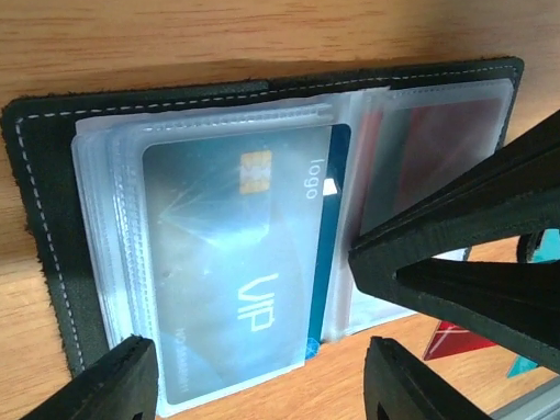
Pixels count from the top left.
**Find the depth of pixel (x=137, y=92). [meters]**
approximately 0.092 m

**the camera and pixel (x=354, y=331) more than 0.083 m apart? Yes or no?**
yes

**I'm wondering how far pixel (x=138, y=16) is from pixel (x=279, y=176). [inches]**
approximately 1.9 in

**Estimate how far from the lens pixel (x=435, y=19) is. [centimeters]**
approximately 12.6 cm

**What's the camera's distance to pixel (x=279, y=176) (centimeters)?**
approximately 11.0 cm

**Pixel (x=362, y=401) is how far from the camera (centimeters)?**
approximately 21.3 cm

